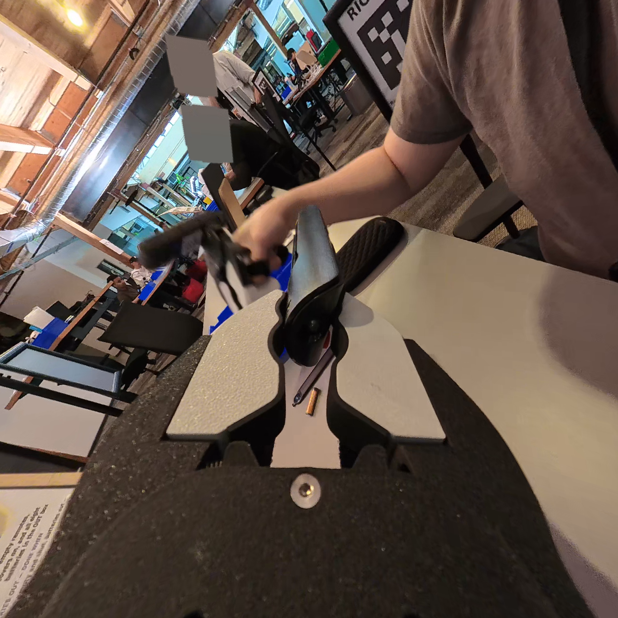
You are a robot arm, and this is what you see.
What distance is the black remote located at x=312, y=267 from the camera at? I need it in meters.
0.108 meters
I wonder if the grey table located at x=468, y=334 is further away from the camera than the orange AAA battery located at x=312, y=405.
no
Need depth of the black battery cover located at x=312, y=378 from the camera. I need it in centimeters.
44.9 centimeters
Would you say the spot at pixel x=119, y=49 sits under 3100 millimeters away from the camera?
no
